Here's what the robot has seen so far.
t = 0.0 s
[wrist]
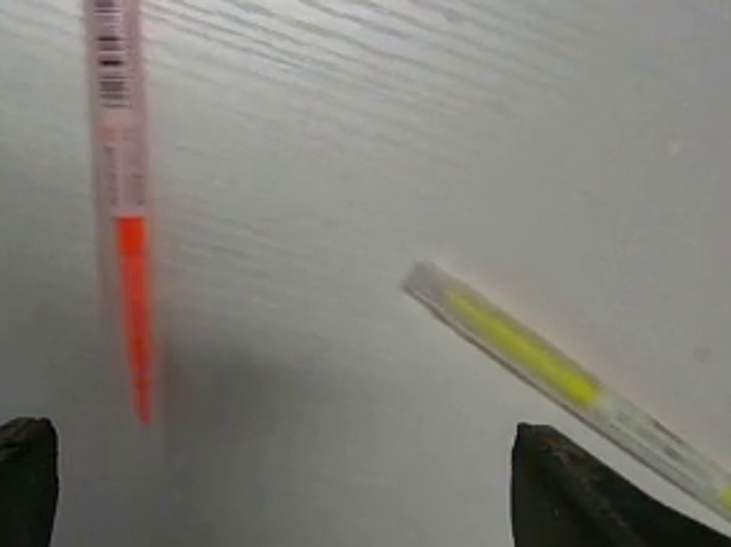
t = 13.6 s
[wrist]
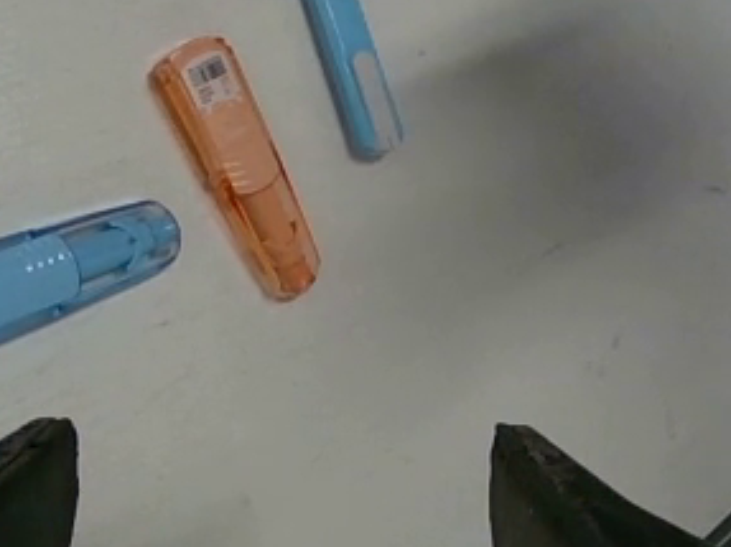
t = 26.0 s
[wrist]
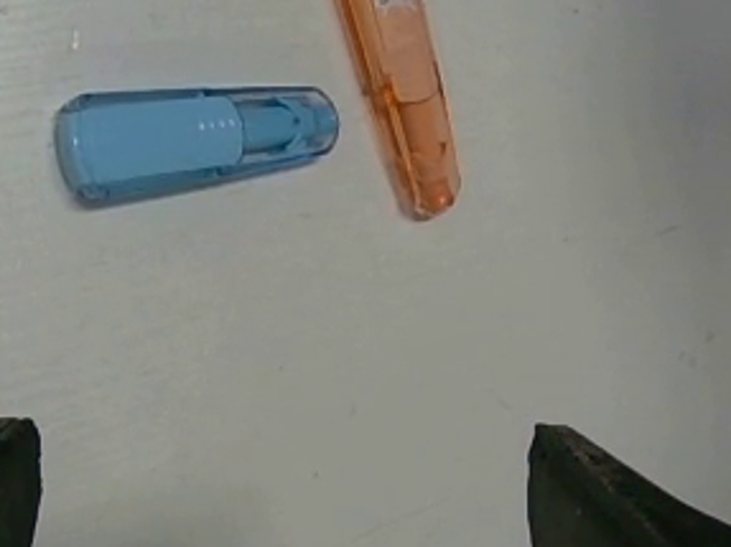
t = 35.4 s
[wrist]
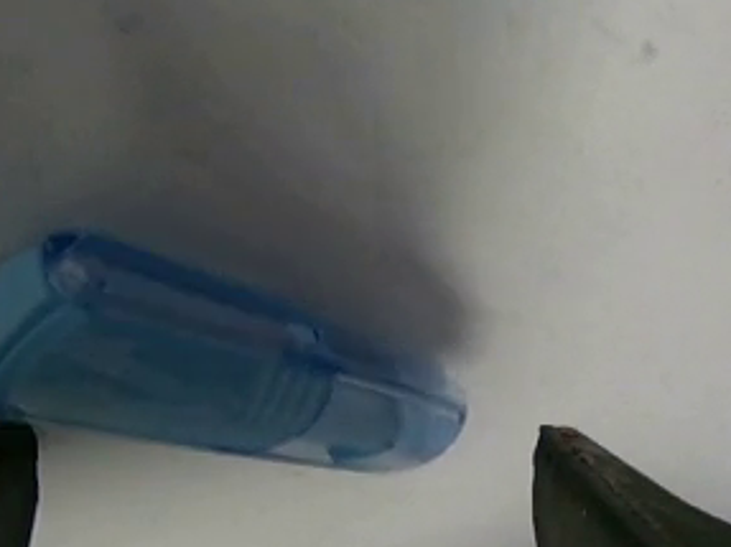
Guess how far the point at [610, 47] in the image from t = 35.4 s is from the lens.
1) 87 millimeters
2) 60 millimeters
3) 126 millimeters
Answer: 3)
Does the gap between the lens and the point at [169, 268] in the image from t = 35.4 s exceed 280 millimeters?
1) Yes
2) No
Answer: 2)
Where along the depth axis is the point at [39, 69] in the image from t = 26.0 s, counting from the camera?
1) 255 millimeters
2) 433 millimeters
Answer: 1)
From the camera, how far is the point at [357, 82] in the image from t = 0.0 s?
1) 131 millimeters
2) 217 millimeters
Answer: 2)
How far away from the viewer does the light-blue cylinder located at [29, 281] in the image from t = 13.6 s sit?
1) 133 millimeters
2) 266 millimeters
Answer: 2)
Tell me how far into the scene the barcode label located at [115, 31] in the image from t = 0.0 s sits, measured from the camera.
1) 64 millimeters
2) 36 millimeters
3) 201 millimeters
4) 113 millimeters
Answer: 3)
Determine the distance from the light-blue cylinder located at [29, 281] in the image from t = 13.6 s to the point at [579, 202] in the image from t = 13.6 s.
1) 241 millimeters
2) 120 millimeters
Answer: 1)
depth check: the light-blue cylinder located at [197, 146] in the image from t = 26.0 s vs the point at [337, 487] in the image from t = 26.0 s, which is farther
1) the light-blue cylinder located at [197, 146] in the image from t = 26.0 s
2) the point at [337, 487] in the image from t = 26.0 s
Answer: 2)
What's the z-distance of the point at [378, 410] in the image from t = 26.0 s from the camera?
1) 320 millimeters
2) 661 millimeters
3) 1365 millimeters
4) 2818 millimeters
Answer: 1)
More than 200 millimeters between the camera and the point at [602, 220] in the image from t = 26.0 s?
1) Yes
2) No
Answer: 1)
